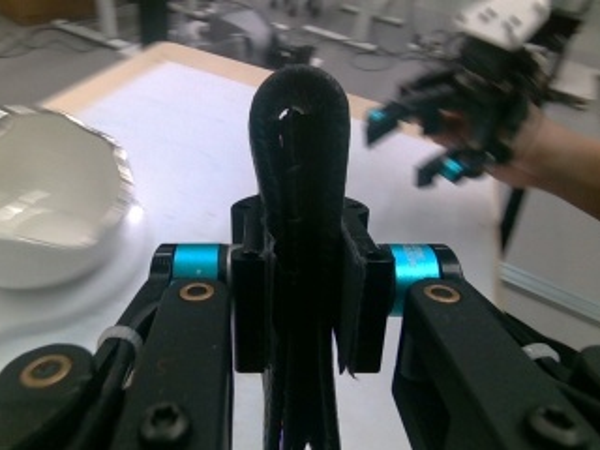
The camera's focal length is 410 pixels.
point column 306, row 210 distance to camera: 3.4 inches
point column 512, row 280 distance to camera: 56.8 inches
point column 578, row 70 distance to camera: 113.0 inches
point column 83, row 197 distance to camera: 12.3 inches
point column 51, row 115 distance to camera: 11.3 inches
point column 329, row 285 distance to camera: 3.6 inches
